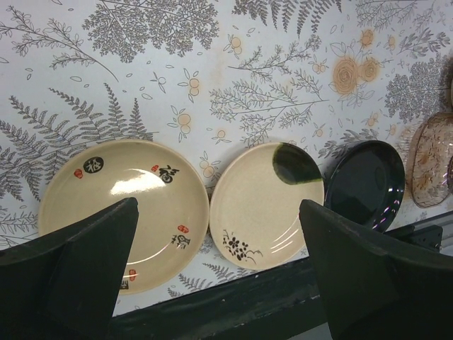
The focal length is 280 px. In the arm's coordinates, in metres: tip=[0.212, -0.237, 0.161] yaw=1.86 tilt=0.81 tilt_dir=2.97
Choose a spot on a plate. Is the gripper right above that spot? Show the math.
Plate: pixel (112, 171)
Where the gripper would land: (160, 169)
Error right in the image ≈ -0.044 m
Error up in the image ≈ 0.000 m
Image right, in the arm's axes = (cos(yaw), sin(yaw)) = (cos(1.86), sin(1.86)) = (-0.285, 0.958)
Image up, in the arm's axes = (-sin(yaw), cos(yaw)) = (-0.958, -0.285)
Move = error right × image right + error up × image up = -0.044 × (-0.285, 0.958) + 0.000 × (-0.958, -0.285) = (0.013, -0.042) m
Goal = tip + move = (0.212, -0.237) + (0.013, -0.042) = (0.225, -0.279) m
Distance to move = √(0.013² + (-0.042)²) = 0.044 m
Lined up (within 0.02 m)? 0.044 ≥ 0.02, so no
